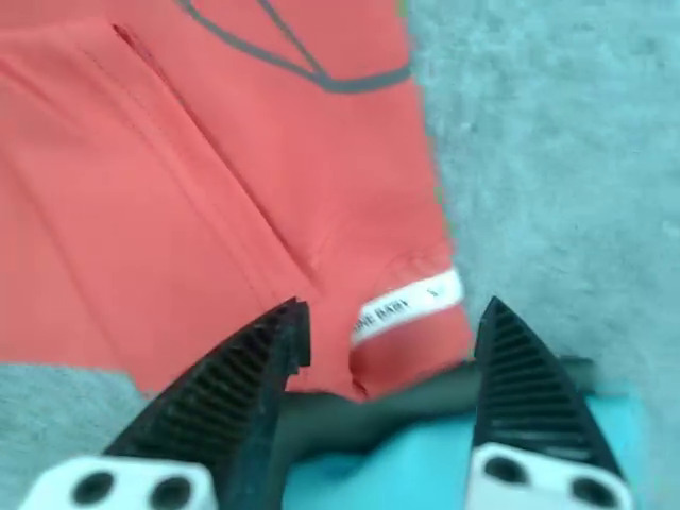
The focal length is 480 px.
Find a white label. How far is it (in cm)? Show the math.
Location: (409, 305)
Opposite edges: (355, 325), (462, 283)
Size in pixels = sqrt((462 - 355)^2 + (325 - 283)^2) = 115 px
Actual size: about 4.3 cm
Distance from the camera = focal length * actual size / size in pixels = 480 * 4.3 / 115 = 17.9 cm
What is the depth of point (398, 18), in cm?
14.0
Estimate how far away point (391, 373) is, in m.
0.19
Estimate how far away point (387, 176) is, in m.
0.16
